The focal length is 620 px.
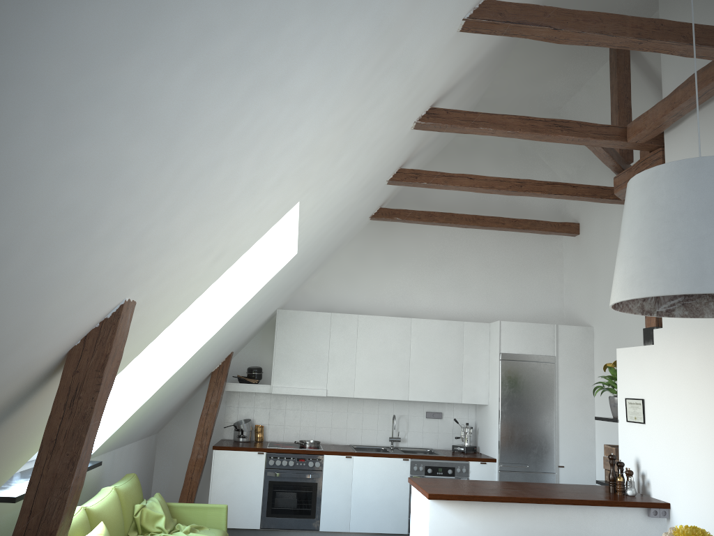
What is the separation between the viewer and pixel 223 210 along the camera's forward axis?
248 cm

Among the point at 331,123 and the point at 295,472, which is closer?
the point at 331,123

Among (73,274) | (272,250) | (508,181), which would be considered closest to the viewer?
(73,274)

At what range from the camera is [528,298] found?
7.58 m

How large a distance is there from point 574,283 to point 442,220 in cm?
177

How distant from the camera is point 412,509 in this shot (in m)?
4.61

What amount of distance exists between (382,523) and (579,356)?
274 cm

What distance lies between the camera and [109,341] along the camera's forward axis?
2315 mm

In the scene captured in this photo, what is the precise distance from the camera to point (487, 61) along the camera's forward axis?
5058mm

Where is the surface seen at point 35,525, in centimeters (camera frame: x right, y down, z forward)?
(-113, 91, 217)

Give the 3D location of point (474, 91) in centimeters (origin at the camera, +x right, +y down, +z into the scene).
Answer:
(113, -169, 594)

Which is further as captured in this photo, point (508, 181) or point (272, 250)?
point (508, 181)

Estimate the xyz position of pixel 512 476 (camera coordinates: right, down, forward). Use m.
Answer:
(1.61, 2.16, 6.41)

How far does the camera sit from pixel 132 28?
3.80 ft

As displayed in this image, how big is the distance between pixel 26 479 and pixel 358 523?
11.6 feet

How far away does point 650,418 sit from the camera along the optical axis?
178 inches

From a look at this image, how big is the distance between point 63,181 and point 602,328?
6.25 m

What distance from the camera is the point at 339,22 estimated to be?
1.94 metres

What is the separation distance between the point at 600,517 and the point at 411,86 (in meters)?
3.11

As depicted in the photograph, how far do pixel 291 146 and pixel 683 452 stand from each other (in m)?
3.38

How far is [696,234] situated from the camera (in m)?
2.14

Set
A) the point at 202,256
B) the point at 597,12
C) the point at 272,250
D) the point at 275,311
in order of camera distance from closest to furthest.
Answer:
the point at 202,256, the point at 597,12, the point at 272,250, the point at 275,311

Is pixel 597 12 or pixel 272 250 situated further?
pixel 272 250
